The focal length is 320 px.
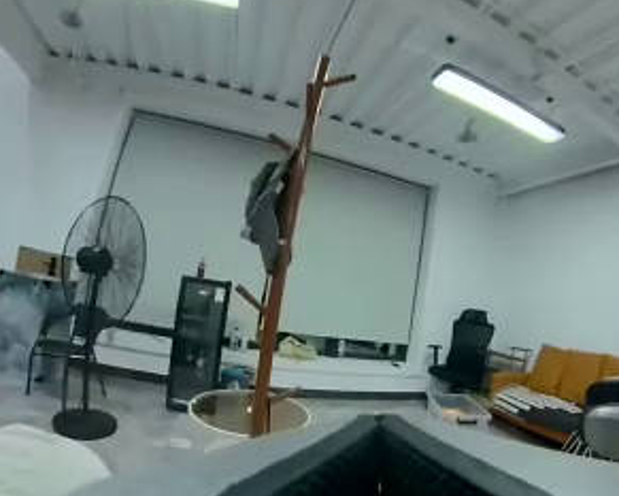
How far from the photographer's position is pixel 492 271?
3.67m

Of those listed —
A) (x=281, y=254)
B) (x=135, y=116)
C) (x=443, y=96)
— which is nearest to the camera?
(x=281, y=254)

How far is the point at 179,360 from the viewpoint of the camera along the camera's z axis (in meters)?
2.40

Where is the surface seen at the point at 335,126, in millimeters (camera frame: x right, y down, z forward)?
(252, -1337, 3412)

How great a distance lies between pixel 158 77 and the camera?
306.2 centimetres

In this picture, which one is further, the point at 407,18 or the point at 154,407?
the point at 154,407

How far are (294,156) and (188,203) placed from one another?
9.168 feet

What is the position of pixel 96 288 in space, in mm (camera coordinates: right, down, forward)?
(-1326, 237, 1870)

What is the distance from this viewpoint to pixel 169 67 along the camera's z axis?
2.94 m

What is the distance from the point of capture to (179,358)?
7.876 feet

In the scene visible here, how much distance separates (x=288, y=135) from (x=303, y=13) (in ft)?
4.58

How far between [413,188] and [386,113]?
1095 mm

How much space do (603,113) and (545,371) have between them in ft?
8.07

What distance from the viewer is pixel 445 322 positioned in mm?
3480

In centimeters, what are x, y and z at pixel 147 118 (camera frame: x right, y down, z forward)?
(-177.8, -138.8, 328.7)

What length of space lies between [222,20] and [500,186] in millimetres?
3659

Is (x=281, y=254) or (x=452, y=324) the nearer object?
(x=281, y=254)

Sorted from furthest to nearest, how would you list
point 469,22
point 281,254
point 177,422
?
1. point 177,422
2. point 469,22
3. point 281,254

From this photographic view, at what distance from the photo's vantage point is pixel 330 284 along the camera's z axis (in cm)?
347.5

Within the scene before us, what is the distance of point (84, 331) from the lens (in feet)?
6.47

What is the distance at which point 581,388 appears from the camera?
2.04m

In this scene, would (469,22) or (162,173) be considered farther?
(162,173)

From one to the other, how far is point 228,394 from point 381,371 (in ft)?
6.66
